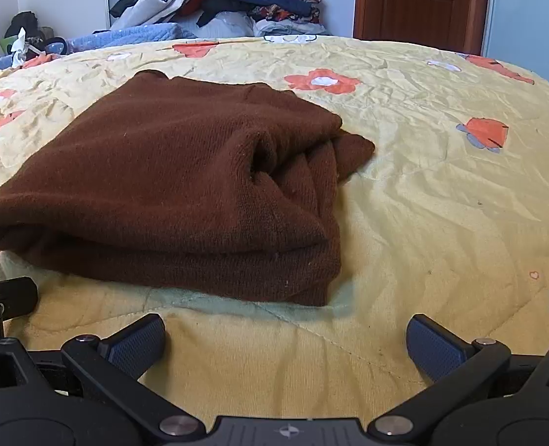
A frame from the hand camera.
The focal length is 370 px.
Input: Give me the depth of the spot at pixel x=328, y=23. In metres, please. Roughly is fine.
Output: 2.23
Input: please estimate depth for the spot at pixel x=81, y=323
In metres, please. Roughly is fine.
Output: 0.15
Input: Can you tell how far the spot at pixel x=427, y=97 is from the camera? In metres, please. Roughly is fine.
Output: 0.39
Input: Given the spot at pixel x=173, y=69 and the spot at pixel x=456, y=211, return the one farther from the camera.
Output: spot at pixel x=173, y=69
